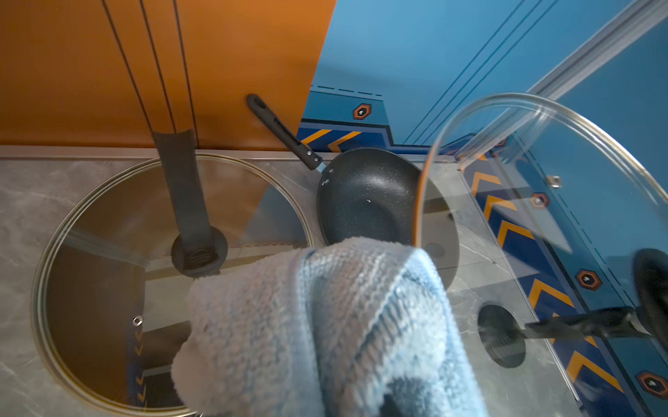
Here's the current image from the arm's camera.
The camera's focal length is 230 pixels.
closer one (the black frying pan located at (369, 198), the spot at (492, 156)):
The black frying pan located at (369, 198)
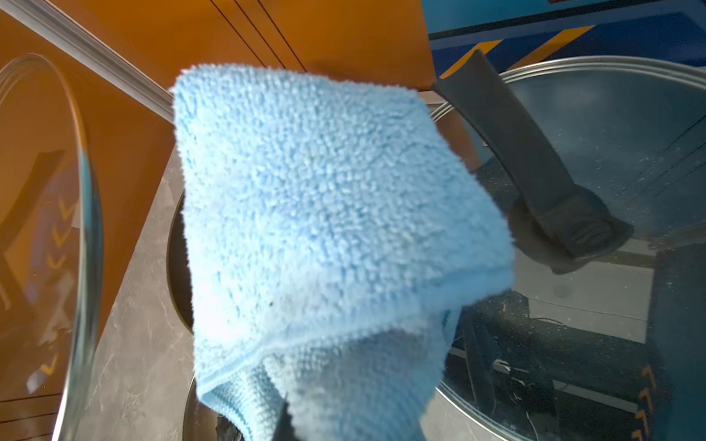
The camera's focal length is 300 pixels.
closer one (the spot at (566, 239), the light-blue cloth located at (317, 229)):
The light-blue cloth located at (317, 229)
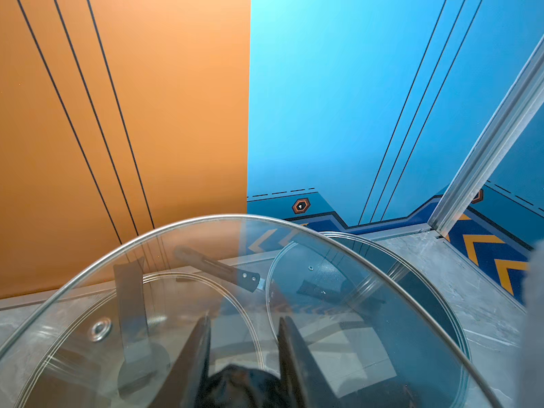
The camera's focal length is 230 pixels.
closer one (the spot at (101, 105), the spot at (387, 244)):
The spot at (101, 105)
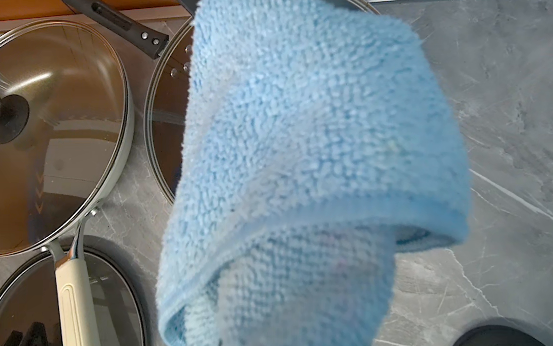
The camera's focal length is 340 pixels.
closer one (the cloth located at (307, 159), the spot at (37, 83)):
The cloth located at (307, 159)
